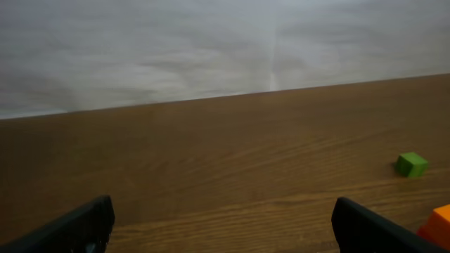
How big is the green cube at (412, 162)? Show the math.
True size ≈ 3.9 cm
Edge pixels: (404, 175), (418, 155)
Size in the image = sqrt((418 - 404)^2 + (175 - 155)^2) = 24 px
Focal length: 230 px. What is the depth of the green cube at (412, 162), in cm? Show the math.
Distance from the camera = focal length * true size / size in the image = 230 * 3.9 / 24 = 37.4 cm
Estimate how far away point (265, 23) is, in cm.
58.2
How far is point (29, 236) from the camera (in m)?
0.065
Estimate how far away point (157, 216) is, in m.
0.300
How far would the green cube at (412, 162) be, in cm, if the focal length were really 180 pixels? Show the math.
Distance from the camera = focal length * true size / size in the image = 180 * 3.9 / 24 = 29.2 cm
